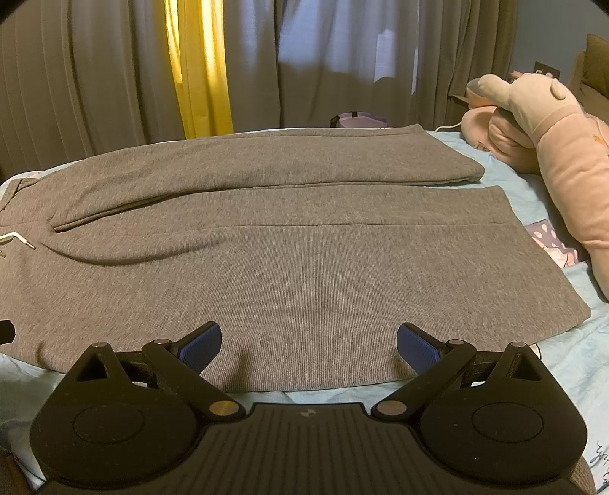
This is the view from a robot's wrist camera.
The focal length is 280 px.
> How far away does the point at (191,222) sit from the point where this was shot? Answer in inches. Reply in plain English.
Seen from the camera, the point at (191,222) lies at a depth of 11.6 inches.
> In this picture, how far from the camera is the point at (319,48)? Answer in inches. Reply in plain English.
Measured from the camera, the point at (319,48) is 37.6 inches away.
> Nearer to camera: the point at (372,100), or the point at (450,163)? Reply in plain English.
Comparing how far the point at (372,100) and the point at (450,163) are from the camera, the nearer is the point at (450,163).
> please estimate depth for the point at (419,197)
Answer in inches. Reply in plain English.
The point at (419,197) appears at a camera distance of 13.7 inches.
